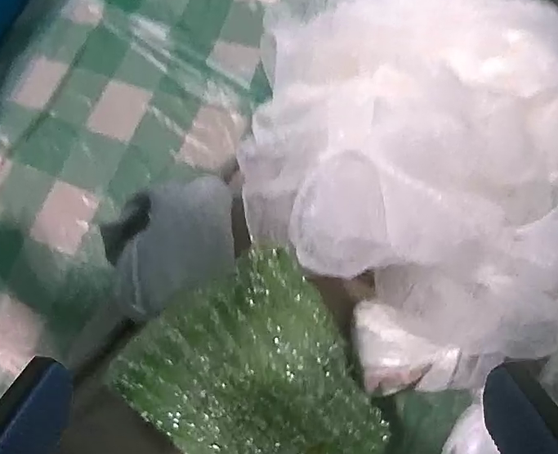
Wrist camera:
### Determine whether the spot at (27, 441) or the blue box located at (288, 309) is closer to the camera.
not in frame

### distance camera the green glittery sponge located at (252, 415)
roughly 6.6 inches

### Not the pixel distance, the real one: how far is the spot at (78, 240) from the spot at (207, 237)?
roughly 3.9 inches

